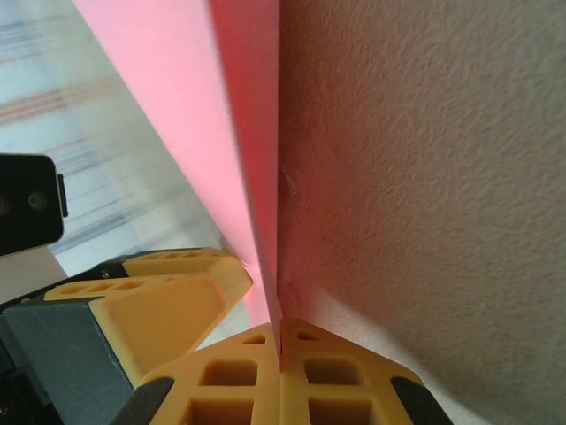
Less than 8 inches from the camera: is that where the spot at x=168, y=329 is? Reply YES or NO. YES
Judging by depth only, is the spot at x=74, y=131 nearer to the viewer than the spot at x=474, y=341? Reply YES or NO. NO
How far does the camera sit from the spot at x=87, y=158? Tell me briefly. About 22.8 inches from the camera.
Tell me how far it is between the spot at x=474, y=341 and the spot at x=168, y=329. Tell me briefly. Estimated: 3.5 inches.
